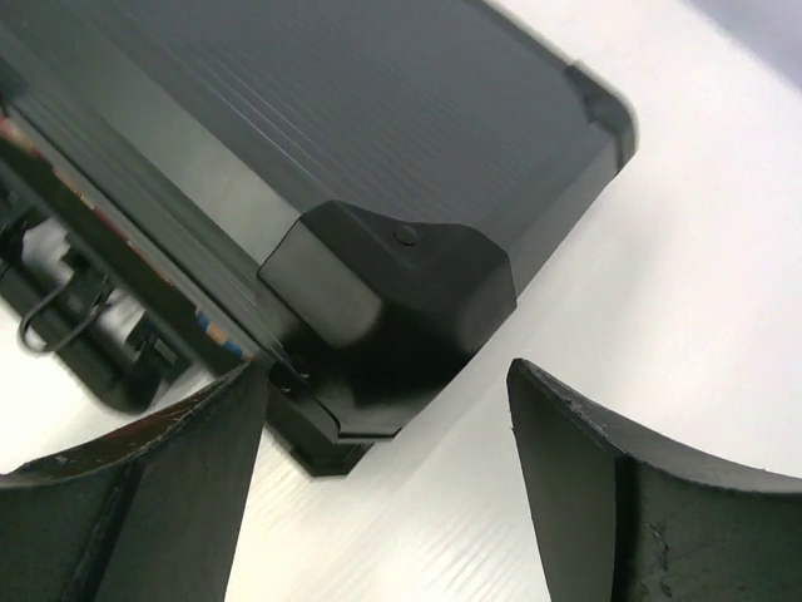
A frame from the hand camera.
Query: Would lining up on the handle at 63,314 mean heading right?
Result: No
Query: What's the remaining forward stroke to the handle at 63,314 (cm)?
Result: 8.4 centimetres
